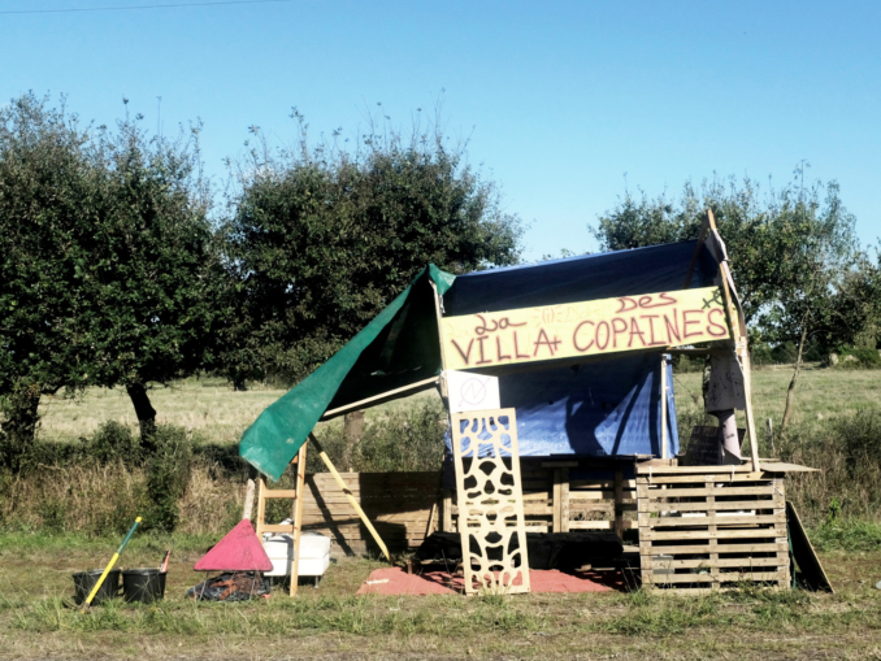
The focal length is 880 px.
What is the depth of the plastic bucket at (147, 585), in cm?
719.5
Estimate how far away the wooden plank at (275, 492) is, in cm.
816.4
